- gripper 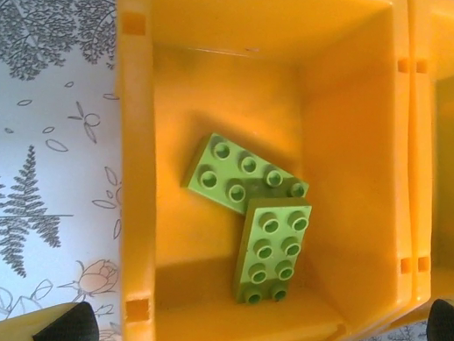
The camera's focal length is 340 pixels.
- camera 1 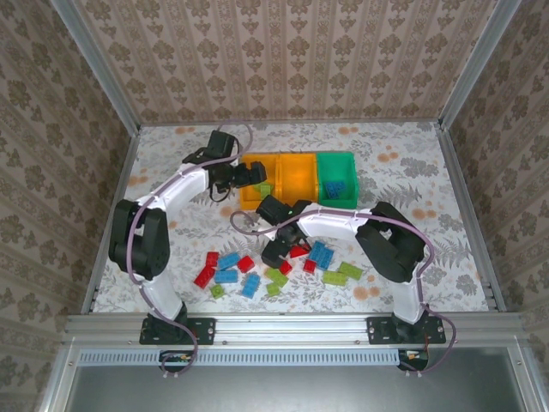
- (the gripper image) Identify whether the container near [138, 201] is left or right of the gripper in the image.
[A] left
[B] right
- A
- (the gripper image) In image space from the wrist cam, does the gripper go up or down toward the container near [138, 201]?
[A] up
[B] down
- A
